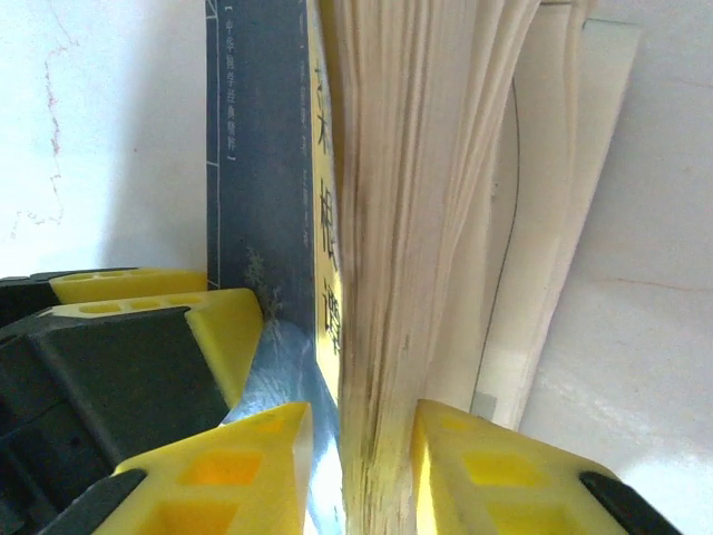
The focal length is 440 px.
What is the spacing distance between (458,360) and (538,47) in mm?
92

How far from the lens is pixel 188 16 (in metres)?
0.163

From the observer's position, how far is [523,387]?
0.444 ft

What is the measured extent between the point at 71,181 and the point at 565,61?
0.771 ft

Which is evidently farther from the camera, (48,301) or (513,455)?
(48,301)

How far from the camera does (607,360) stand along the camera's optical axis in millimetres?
121

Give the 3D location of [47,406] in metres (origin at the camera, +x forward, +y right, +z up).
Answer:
(0.105, -0.074, -0.034)

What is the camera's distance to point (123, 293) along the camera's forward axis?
17.0cm

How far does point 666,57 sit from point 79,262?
27.3 centimetres

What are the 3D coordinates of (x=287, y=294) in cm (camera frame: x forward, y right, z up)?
(15.9, -2.4, -1.0)

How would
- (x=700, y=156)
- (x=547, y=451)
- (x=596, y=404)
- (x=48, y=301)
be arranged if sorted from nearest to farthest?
(x=547, y=451) → (x=700, y=156) → (x=596, y=404) → (x=48, y=301)

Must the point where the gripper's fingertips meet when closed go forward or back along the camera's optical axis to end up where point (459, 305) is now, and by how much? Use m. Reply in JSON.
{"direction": "forward", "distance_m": 0.039}

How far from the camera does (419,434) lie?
3.26 inches

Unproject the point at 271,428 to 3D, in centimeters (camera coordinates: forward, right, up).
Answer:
(7.8, -1.5, -2.9)

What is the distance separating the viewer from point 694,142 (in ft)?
0.326

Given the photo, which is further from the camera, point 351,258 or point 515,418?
point 515,418

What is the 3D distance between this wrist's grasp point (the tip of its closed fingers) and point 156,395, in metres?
0.060

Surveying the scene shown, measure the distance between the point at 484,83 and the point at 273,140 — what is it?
7.9 cm

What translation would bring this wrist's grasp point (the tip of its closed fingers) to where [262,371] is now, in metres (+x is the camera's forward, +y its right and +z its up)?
(0.081, -0.038, -0.008)

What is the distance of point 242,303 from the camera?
0.151m

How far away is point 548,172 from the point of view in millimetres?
116

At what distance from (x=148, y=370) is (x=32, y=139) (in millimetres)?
197

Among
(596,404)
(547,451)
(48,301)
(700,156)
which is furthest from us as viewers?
(48,301)

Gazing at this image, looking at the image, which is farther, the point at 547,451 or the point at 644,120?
the point at 644,120

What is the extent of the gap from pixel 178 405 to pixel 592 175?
0.127 metres

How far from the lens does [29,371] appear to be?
4.07 inches

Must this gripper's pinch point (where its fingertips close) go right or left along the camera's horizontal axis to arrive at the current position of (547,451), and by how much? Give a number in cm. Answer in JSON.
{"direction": "right", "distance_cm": 3.0}
